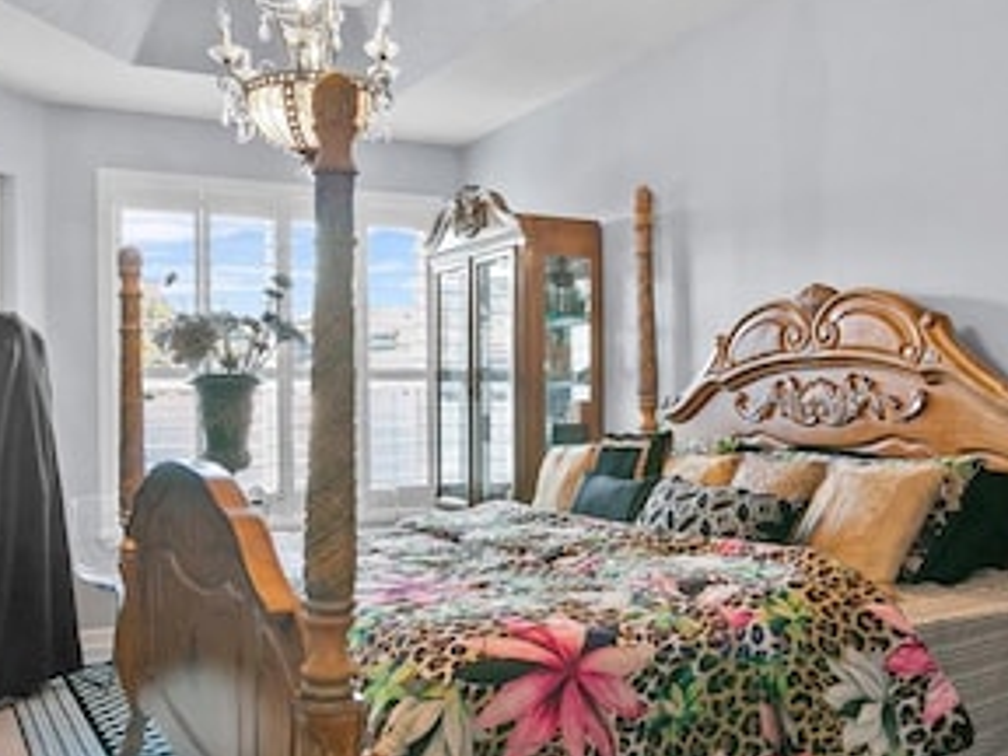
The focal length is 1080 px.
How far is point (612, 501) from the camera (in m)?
3.674
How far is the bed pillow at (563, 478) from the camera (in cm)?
409.4
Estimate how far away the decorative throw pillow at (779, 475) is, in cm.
322.1
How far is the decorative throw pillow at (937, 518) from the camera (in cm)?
280.9
